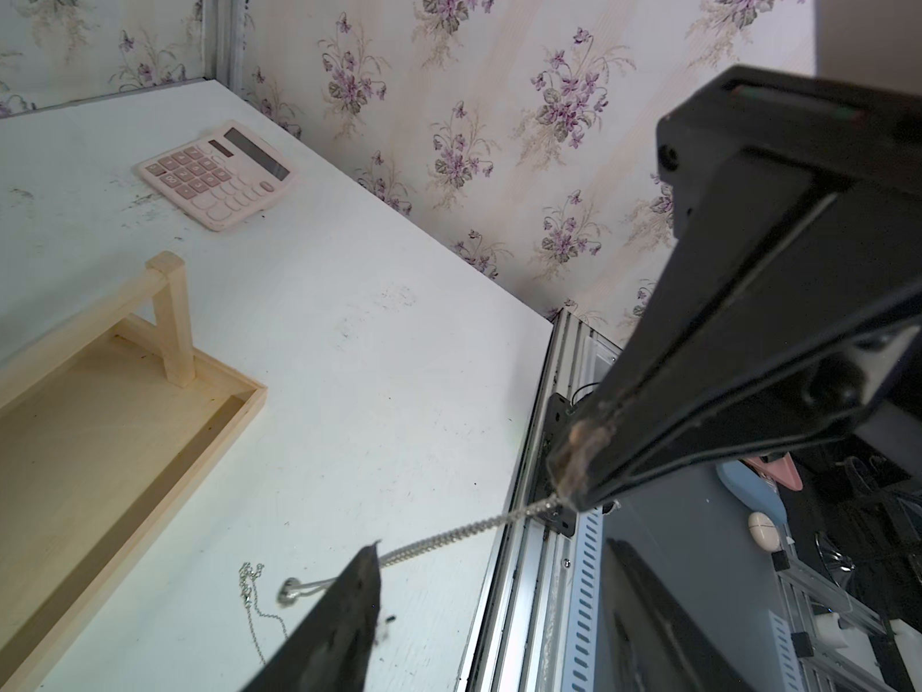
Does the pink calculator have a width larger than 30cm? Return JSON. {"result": false}
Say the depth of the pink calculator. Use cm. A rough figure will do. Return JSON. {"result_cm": 52}
